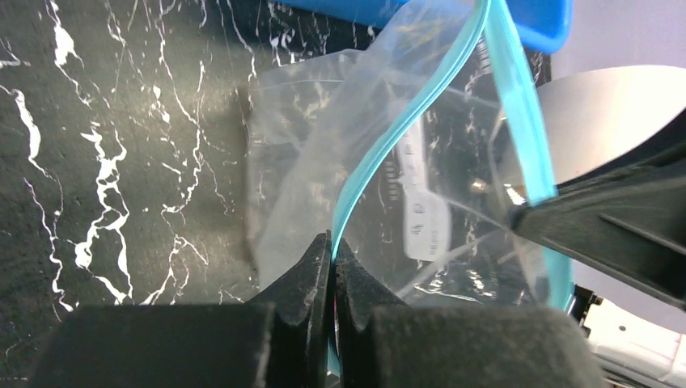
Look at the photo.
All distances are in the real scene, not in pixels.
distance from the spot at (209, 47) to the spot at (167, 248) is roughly nineteen centimetres
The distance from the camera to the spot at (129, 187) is twenty-nine centimetres.
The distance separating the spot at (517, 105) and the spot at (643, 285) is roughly ten centimetres.
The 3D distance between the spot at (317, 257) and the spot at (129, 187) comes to twenty-five centimetres.
